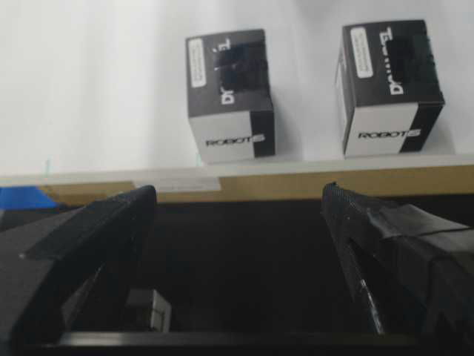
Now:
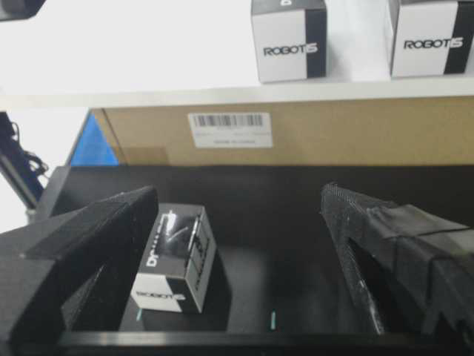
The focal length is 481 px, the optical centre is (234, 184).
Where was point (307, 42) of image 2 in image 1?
[254, 134]
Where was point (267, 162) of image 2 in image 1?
[217, 200]
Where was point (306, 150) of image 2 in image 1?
[257, 191]
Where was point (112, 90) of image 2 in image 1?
[38, 172]
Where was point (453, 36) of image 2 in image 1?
[411, 129]
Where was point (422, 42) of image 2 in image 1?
[378, 134]
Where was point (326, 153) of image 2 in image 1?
[278, 192]
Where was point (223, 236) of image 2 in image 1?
[178, 295]
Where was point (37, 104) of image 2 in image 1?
out of view
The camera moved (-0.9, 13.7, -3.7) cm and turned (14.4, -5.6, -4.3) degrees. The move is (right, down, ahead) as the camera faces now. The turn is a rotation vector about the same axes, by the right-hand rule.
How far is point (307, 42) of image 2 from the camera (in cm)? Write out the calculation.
Match in image 1: (254, 134)
Lens distortion: small
Corrected for the turn = (254, 134) rotated by (-14.4, 5.6, 4.3) degrees = (301, 259)
Parallax in y = 259 − 42 = 217 px
Pixels from centre = 259 − 184 = 75 px
Depth = (focal length × move down − pixels from centre × move ahead) / parallax = (481 × 13.7 − 75 × (-3.7)) / 217 = (6589.7 − (-277.5)) / 217 = 6867.2 / 217 = 31.6 cm
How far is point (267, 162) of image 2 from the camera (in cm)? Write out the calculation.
Match in image 1: (217, 200)
Lens distortion: small
Corrected for the turn = (217, 200) rotated by (-14.4, 5.6, 4.3) degrees = (259, 325)
Parallax in y = 325 − 162 = 163 px
Pixels from centre = 325 − 184 = 141 px
Depth = (focal length × move down − pixels from centre × move ahead) / parallax = (481 × 13.7 − 141 × (-3.7)) / 163 = (6589.7 − (-521.7)) / 163 = 7111.4 / 163 = 43.6 cm
